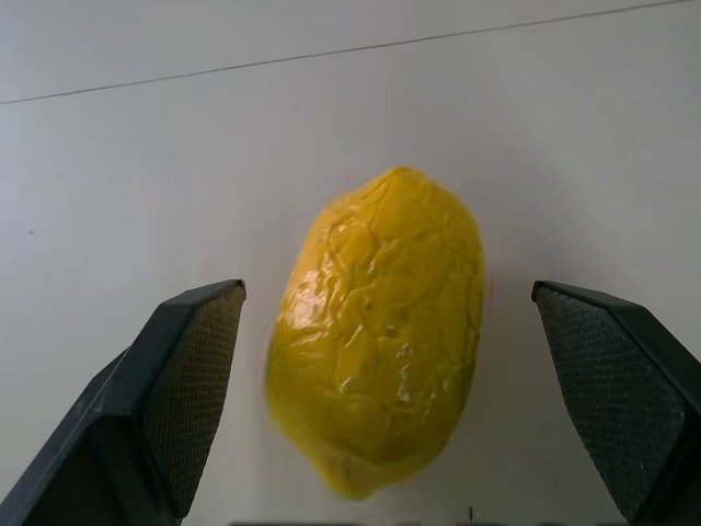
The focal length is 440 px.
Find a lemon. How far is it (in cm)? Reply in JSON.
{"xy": [378, 329], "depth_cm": 8.3}
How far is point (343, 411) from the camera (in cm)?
7.9
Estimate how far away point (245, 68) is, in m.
0.205
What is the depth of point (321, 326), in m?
0.083
